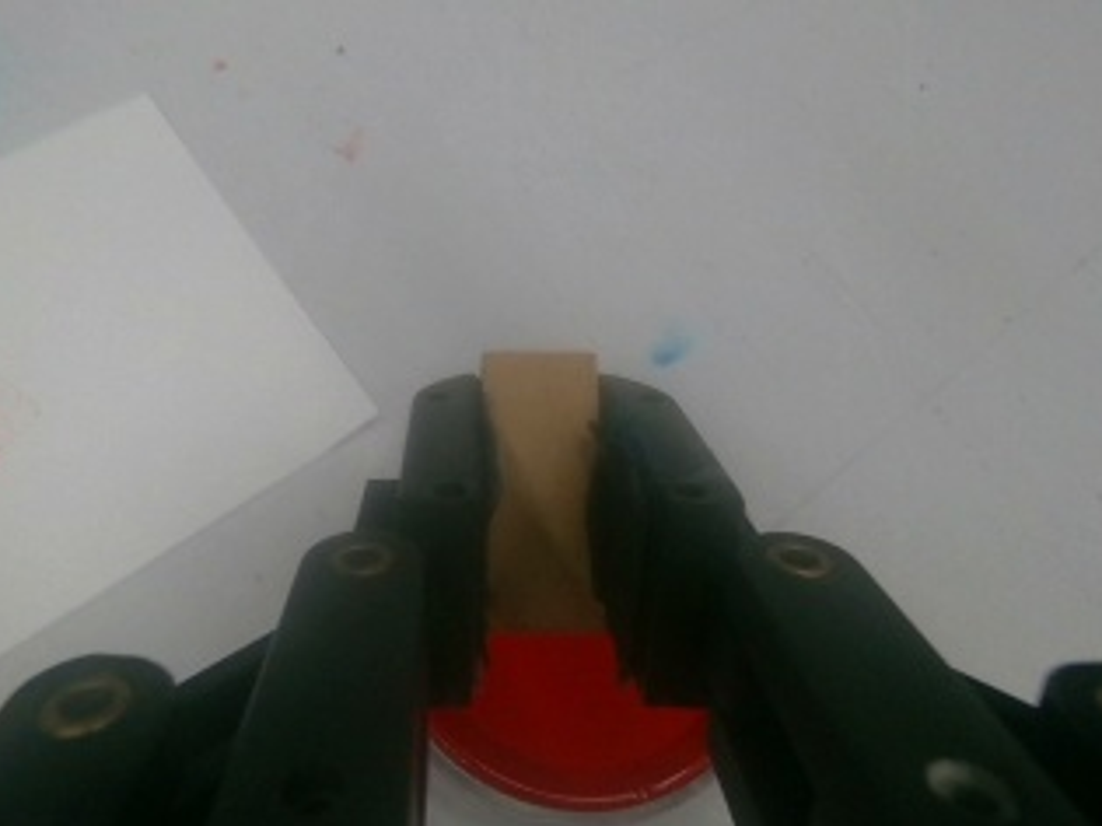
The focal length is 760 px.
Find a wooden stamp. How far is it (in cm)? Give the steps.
Position in the image: (540, 474)
Endpoints: (539, 350), (547, 626)
Apparent size = √((547 - 539)² + (626 - 350)²) = 276 px
True size ≈ 3.7 cm
Distance from the camera = focal length × true size / apparent size = 760 × 3.7 / 276 = 10.2 cm
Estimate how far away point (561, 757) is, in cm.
13.3
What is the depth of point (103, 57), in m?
0.197
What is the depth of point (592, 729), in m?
0.135
